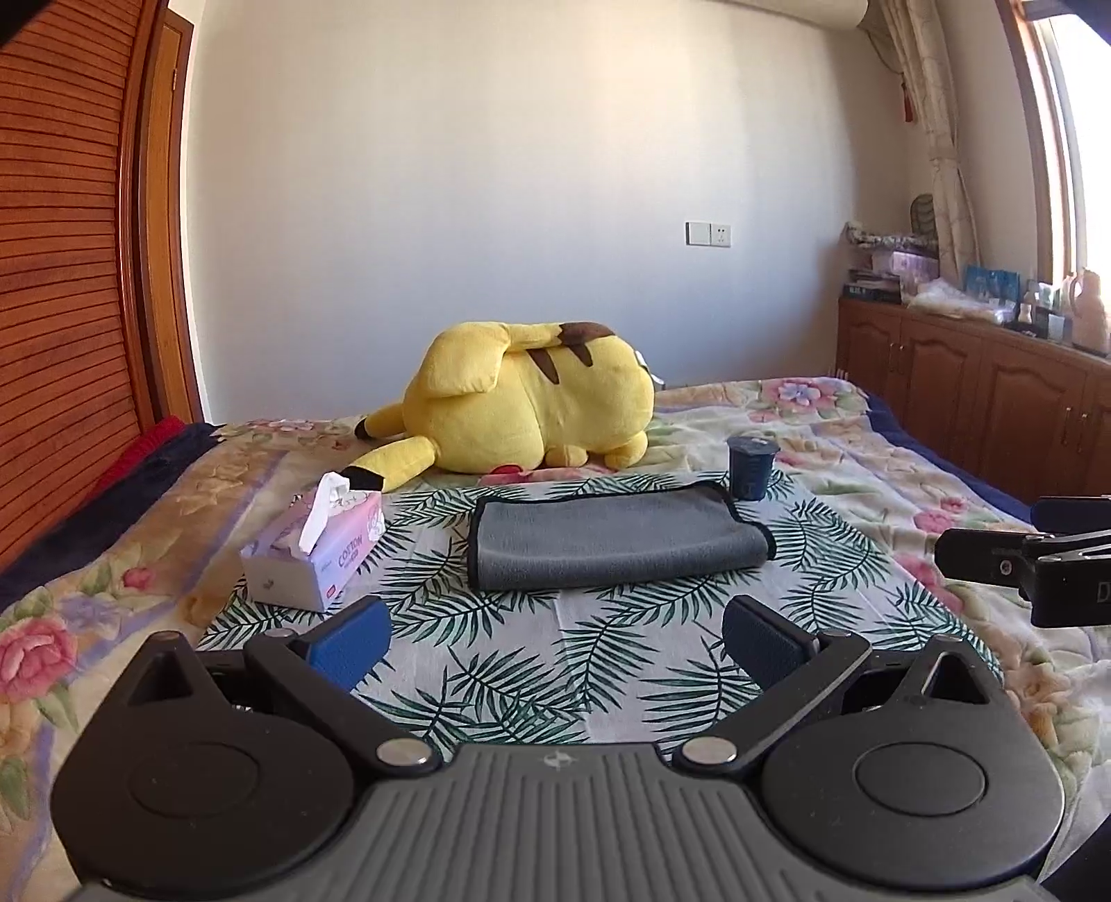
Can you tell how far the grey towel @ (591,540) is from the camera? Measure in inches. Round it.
about 20 inches

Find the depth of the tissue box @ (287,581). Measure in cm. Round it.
about 41 centimetres

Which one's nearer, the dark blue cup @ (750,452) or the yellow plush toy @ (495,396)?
the dark blue cup

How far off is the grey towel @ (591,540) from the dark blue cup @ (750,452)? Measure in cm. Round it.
about 23 centimetres

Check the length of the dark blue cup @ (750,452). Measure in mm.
about 80 millimetres

